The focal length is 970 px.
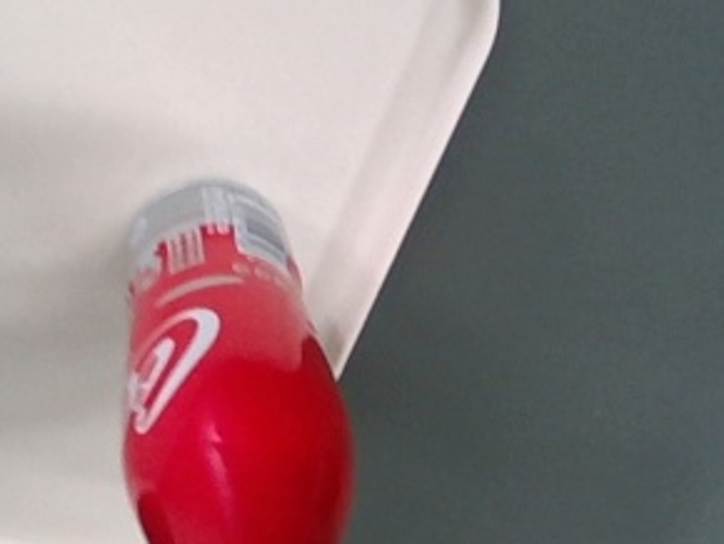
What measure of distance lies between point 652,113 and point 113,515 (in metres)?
0.232

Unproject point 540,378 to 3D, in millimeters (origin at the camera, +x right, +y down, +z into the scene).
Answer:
(64, 38, 361)

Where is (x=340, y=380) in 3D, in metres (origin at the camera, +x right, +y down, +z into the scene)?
(-0.008, 0.038, 0.340)

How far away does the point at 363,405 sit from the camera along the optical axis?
0.347m

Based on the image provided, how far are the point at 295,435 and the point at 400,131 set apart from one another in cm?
13.7

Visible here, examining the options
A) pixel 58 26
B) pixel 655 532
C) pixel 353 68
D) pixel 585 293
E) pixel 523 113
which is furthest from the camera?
pixel 655 532

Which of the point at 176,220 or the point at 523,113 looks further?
the point at 523,113

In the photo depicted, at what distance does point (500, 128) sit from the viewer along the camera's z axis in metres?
0.312

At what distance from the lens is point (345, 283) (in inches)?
12.55

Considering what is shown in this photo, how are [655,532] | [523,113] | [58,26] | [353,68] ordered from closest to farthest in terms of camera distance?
1. [58,26]
2. [353,68]
3. [523,113]
4. [655,532]

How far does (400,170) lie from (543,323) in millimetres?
84

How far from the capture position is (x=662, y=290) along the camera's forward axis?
0.357 m

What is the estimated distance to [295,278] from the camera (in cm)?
26.3

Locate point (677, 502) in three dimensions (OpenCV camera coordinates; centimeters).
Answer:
(12.7, 9.3, 40.7)

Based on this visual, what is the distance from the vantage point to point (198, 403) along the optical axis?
195 millimetres

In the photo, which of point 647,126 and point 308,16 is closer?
point 308,16

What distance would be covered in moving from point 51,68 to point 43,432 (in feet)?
0.416

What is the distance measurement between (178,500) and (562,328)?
204 mm

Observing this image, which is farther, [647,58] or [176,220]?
[647,58]

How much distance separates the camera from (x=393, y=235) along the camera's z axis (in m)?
0.314

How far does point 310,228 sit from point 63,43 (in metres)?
0.096

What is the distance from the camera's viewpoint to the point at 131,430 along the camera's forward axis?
20.4 centimetres

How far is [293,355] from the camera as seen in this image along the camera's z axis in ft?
0.697
